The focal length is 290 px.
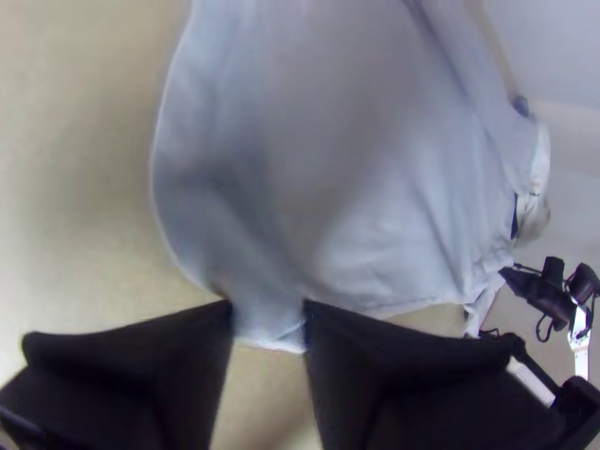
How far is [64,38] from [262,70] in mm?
77

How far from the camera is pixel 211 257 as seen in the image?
10.6 cm

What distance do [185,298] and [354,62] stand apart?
0.466 ft

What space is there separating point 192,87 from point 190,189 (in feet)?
0.120

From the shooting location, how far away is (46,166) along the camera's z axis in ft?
0.201

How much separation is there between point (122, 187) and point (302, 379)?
15.0 centimetres

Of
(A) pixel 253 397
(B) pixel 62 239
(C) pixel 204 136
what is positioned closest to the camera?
(B) pixel 62 239

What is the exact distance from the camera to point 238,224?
0.377 ft

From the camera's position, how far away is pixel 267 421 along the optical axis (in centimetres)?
15.2

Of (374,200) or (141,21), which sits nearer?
(141,21)

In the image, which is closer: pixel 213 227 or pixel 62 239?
pixel 62 239

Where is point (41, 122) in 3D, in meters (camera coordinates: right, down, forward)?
(-0.078, -0.033, 0.057)

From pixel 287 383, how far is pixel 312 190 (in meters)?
0.113

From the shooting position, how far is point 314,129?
12.8cm

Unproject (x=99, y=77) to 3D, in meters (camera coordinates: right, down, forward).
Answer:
(-0.062, -0.048, 0.066)

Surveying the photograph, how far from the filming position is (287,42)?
4.24 inches

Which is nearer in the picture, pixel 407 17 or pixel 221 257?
pixel 221 257

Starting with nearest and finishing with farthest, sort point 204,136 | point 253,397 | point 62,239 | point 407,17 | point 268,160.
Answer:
point 62,239, point 204,136, point 268,160, point 253,397, point 407,17

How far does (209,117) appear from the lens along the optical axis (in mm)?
93

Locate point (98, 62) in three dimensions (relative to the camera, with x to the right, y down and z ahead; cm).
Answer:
(-6.3, -5.4, 6.4)

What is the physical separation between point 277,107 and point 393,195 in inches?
4.12

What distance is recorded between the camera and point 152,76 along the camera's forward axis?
0.077 meters

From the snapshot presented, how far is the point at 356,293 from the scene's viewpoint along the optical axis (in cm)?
17.8
